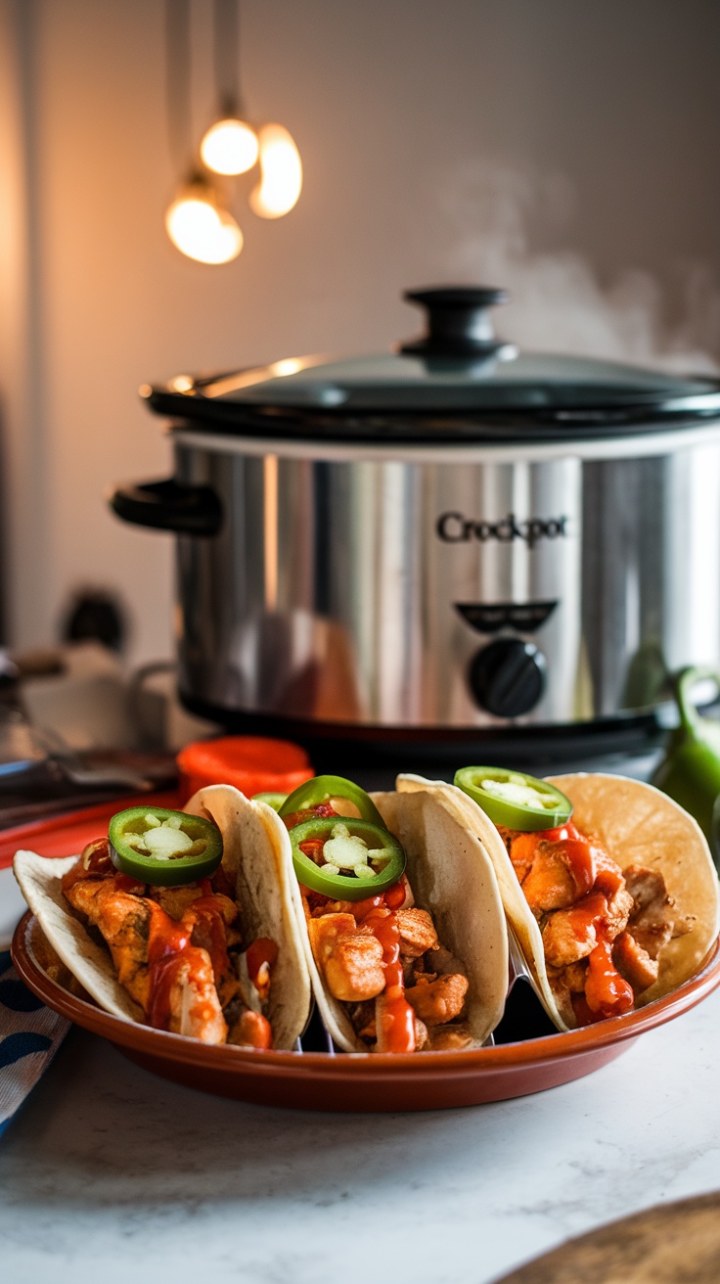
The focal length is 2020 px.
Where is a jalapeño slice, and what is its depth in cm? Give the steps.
Pixel: (515, 798)
Edges: (455, 777), (568, 818)
Size in pixels = sqrt((568 - 455)^2 + (818 - 777)^2) = 120 px
True size ≈ 4.8 cm
Depth = focal length * true size / size in pixels = 2020 * 4.8 / 120 = 80.8 cm
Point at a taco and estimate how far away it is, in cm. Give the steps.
Pixel: (182, 923)
Edges: (19, 851), (308, 983)
Size in pixels = sqrt((308 - 19)^2 + (983 - 851)^2) = 318 px
True size ≈ 11.6 cm
Depth = focal length * true size / size in pixels = 2020 * 11.6 / 318 = 73.7 cm
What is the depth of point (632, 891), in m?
0.801
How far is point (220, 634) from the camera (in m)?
1.140
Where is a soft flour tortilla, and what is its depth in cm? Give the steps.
Pixel: (251, 895)
Edges: (33, 913), (300, 908)
Size in pixels = sqrt((300 - 33)^2 + (913 - 908)^2) = 267 px
True size ≈ 9.8 cm
Depth = focal length * true size / size in pixels = 2020 * 9.8 / 267 = 74.1 cm
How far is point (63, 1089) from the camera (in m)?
0.766
